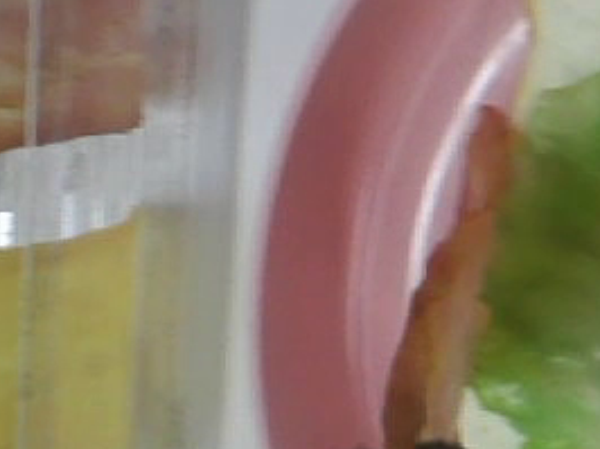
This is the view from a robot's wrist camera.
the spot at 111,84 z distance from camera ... 0.250 metres
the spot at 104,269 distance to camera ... 0.260 metres
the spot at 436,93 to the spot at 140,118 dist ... 0.076 metres
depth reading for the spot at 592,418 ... 0.183 metres
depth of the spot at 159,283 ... 0.281 metres
